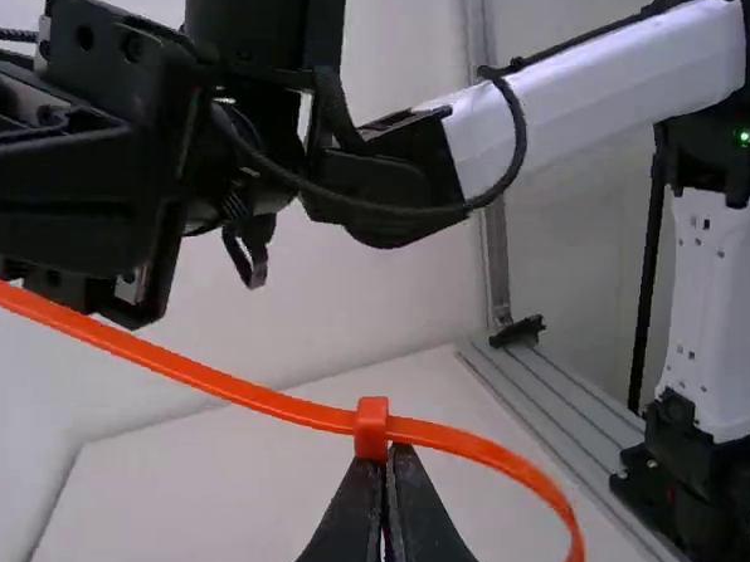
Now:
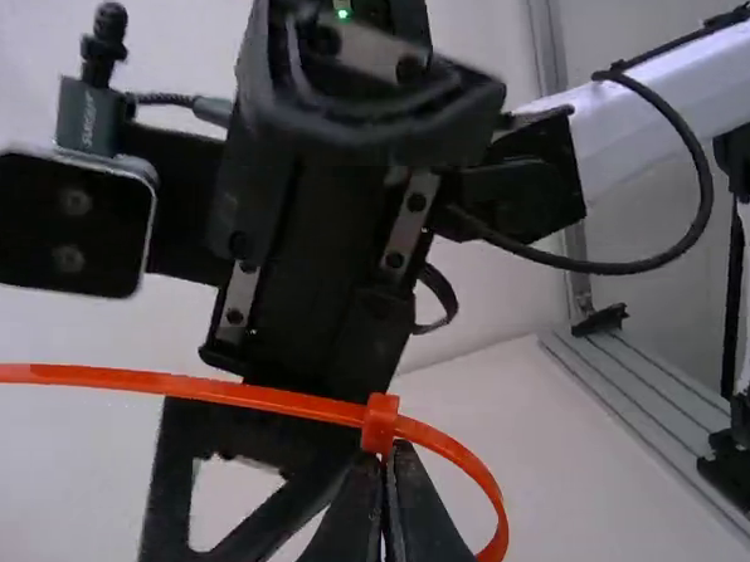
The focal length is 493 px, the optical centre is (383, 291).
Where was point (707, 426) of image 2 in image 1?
[619, 442]
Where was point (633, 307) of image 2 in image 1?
[549, 320]
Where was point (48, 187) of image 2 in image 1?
moved
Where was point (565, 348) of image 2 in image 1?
[482, 359]
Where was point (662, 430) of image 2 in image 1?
[576, 446]
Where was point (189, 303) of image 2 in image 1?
hidden
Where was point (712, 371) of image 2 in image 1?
[618, 386]
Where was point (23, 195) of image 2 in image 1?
moved
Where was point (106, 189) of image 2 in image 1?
moved
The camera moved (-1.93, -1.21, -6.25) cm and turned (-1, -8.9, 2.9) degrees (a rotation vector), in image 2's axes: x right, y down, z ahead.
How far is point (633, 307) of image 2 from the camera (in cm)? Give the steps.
In image 1: (549, 320)
Lens distortion: small
Without the rotation = (549, 320) rotated by (1, 8.9, -2.9) degrees = (641, 302)
Shift in x = 641 − 633 = 8 px, too small to triangulate
Estimated depth ≈ 101.0 cm
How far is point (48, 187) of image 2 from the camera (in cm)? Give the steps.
In image 1: it moved, so can't triangulate
Estimated depth ≈ 13.7 cm
